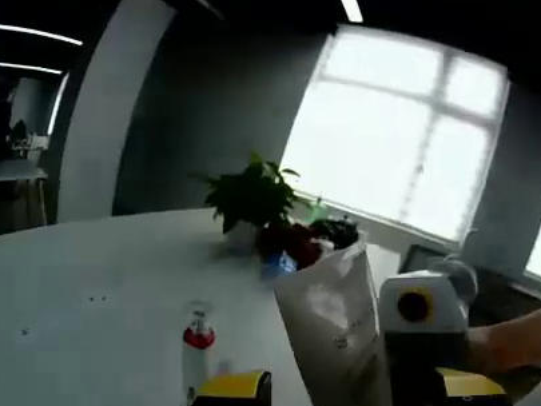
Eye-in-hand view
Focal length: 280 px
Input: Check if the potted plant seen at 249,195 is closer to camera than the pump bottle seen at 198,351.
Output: no
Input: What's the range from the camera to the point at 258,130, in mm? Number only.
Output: 2558
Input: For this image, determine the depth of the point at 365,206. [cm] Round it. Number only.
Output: 225
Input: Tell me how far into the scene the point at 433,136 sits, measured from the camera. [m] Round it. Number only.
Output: 1.99
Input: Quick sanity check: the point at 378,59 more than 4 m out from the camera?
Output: no
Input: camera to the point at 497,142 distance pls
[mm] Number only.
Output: 1686
